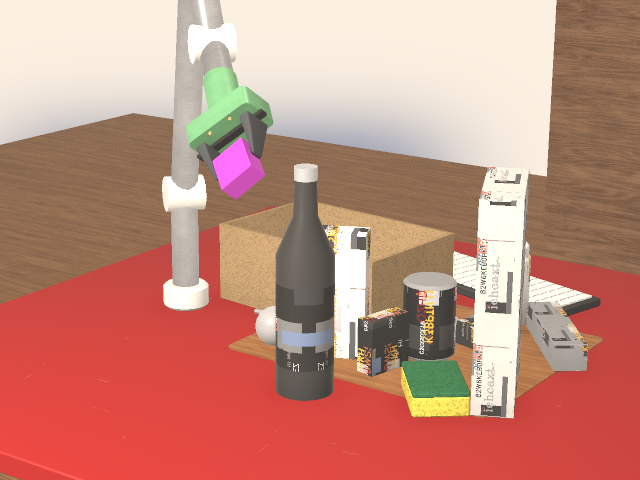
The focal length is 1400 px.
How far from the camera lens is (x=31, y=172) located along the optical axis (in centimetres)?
682.1

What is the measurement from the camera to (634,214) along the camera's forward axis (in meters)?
4.785

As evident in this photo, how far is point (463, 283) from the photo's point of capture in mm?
2219

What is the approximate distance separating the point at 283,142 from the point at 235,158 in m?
5.790

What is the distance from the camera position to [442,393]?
173.9cm

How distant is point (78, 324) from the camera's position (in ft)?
6.780

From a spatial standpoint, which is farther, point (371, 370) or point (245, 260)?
point (245, 260)

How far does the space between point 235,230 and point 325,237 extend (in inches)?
15.37

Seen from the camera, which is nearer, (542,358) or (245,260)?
(542,358)

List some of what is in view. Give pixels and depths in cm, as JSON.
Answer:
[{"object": "sponge", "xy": [435, 388], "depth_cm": 175.3}]

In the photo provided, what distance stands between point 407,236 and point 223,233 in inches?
11.20

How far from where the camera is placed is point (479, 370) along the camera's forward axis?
173.5 centimetres

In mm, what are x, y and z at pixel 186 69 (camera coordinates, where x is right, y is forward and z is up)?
(-189, 1977, 241)

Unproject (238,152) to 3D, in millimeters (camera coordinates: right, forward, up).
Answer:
(-102, 1741, 109)

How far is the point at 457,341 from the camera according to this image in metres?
1.997

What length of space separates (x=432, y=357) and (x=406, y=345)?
4.3 centimetres

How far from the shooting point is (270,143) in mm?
7487

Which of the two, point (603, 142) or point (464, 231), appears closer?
point (603, 142)
